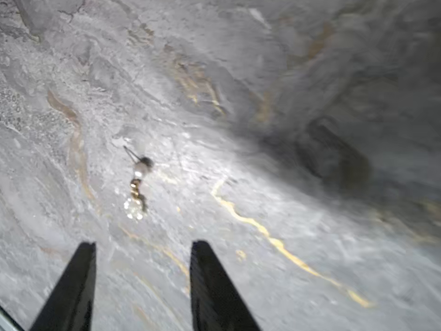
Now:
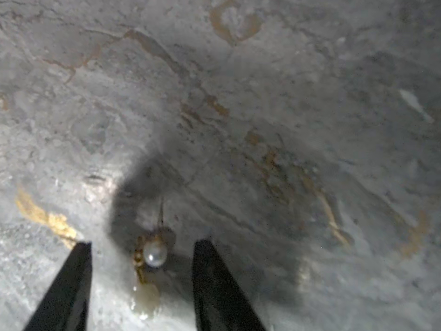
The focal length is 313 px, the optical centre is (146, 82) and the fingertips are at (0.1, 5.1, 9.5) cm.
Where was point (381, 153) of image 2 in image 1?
[240, 52]
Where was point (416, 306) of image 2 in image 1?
[267, 155]
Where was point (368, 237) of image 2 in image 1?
[236, 109]
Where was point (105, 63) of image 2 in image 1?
[88, 9]
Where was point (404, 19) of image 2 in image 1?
out of view
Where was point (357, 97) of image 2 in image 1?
[225, 16]
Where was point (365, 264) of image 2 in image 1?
[235, 128]
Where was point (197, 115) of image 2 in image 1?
[137, 36]
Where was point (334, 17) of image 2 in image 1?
out of view
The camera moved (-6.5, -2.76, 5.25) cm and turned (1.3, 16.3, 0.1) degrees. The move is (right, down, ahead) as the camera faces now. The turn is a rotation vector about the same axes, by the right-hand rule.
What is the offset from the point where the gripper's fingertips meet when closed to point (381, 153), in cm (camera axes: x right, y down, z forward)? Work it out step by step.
Match in image 1: (240, 52)
Lens distortion: small
Corrected for the turn = (240, 52) rotated by (-1.3, -16.3, -0.1) degrees = (148, 60)
Disparity in x = 148 − 381 = -233 px
Pixels from centre = 148 − 146 = 2 px
Depth = (focal length × move right − pixels from centre × move ahead) / disparity = (313 × (-6.5) − 2 × 5.25) / (-233) = (-2034.5 − 10.5) / (-233) = -2045 / (-233) = 8.8 cm
Right of the camera ≈ 6.6 cm
Down from the camera ≈ 1.8 cm
From the fingertips = (right, down, depth) − fingertips = (6.6, 1.8, 8.8) − (0.1, 5.1, 9.5) = (6.5, -3.3, -0.7) cm
Would the fingertips close on that exact spot? no
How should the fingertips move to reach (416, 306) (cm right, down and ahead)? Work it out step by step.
Match in image 1: (267, 155)
Lens distortion: small
Corrected for the turn = (267, 155) rotated by (-1.3, -16.3, -0.1) degrees = (173, 157)
Disparity in x = 173 − 416 = -243 px
Pixels from centre = 173 − 146 = 27 px
Depth = (focal length × move right − pixels from centre × move ahead) / disparity = (313 × (-6.5) − 27 × 5.25) / (-243) = (-2034.5 − 141.75) / (-243) = -2176.25 / (-243) = 9.0 cm
Right of the camera ≈ 7.9 cm
Down from the camera ≈ 6.0 cm
From the fingertips = (right, down, depth) − fingertips = (7.9, 6.0, 9.0) − (0.1, 5.1, 9.5) = (7.8, 0.9, -0.5) cm
Would the fingertips close on that exact spot? no
